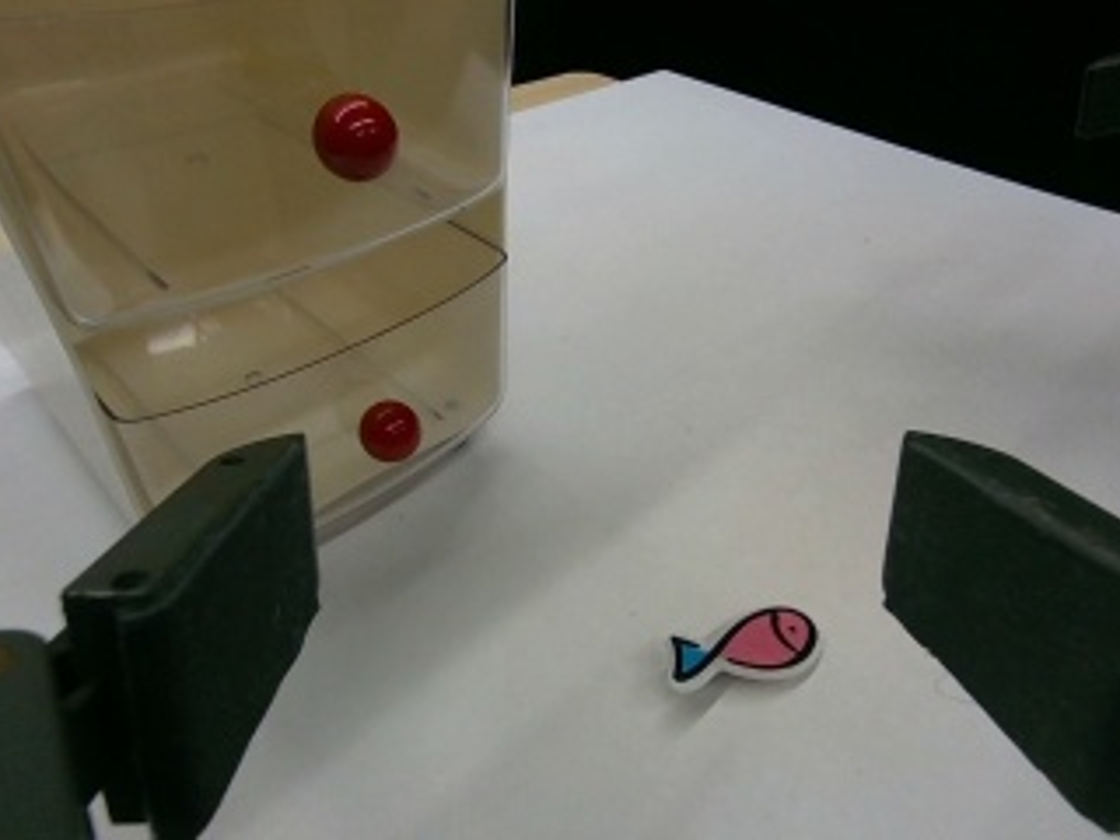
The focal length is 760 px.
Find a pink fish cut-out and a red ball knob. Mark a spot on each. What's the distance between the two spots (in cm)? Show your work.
Pink fish cut-out: at (768, 649), depth ≈ 21.8 cm
Red ball knob: at (355, 131), depth ≈ 15.3 cm
Gap across the image ≈ 16.1 cm
Depth gap = 21.8 - 15.3 = 6.5 cm
Total distance = sqrt(gap across the image^2 + depth gap^2) = sqrt(16.1^2 + 6.5^2) = 17.4 cm
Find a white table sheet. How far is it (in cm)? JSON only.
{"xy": [796, 292], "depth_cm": 38.4}
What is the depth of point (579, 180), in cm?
47.9
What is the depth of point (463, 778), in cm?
19.4
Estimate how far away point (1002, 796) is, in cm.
19.5
